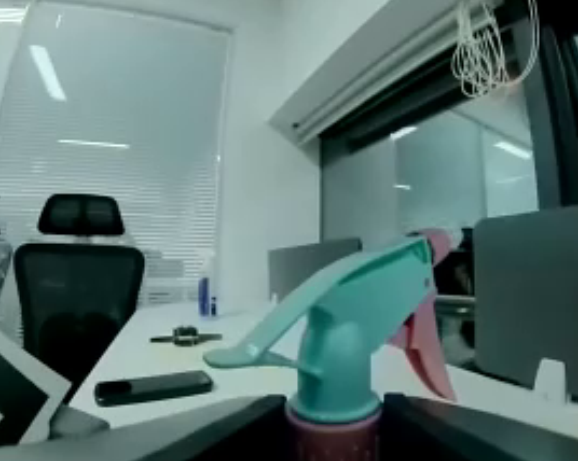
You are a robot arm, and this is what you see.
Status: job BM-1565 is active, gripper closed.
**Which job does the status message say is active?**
BM-1565

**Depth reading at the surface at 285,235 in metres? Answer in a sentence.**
It's roughly 1.87 m from the lens.

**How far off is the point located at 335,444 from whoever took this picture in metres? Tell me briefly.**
Close to 0.09 m.

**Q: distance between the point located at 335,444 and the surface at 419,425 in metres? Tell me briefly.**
roughly 0.03 m

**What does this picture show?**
A gripper holds a spray bottle in an office, with a white desk, a chair and windows behind it.

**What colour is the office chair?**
Black

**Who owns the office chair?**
The photo doesn't show who owns the chair, so I can't tell.

